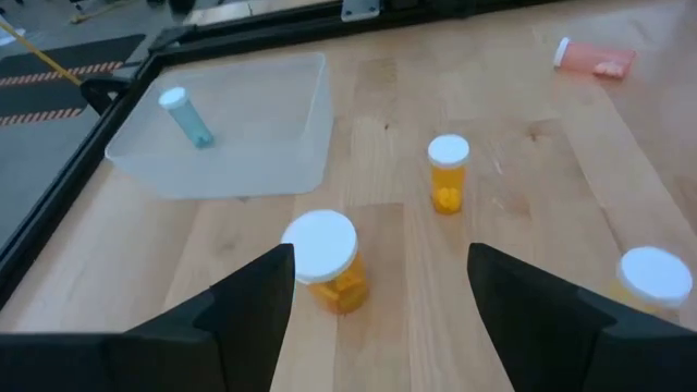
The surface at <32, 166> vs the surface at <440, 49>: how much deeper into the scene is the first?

59.0 inches

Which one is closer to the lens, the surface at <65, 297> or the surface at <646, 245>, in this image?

The surface at <646, 245>

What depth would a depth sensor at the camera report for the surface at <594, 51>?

12.7 inches

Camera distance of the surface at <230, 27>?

20.3 inches

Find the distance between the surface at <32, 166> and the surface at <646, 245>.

101.2 inches

